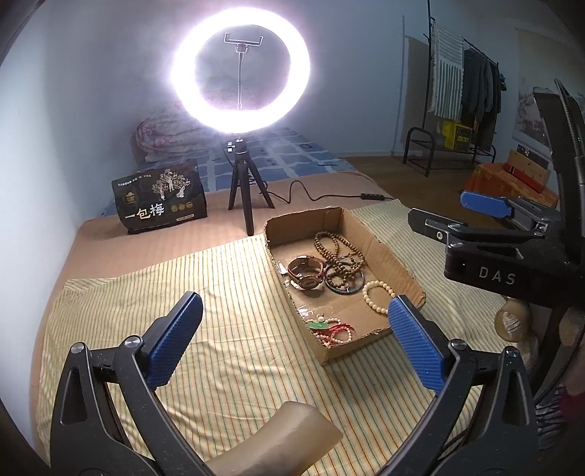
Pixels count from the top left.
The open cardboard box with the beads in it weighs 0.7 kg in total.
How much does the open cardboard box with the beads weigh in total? 0.7 kg
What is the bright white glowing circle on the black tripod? It is a ring light.
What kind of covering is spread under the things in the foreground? They are on a pale cloth with thin stripes.
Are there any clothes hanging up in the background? Yes, on a rack.
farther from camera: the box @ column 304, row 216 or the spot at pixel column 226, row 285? the box @ column 304, row 216
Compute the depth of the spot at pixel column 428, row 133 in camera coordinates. 147.8 centimetres
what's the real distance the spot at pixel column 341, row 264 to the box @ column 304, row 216 12.1 centimetres
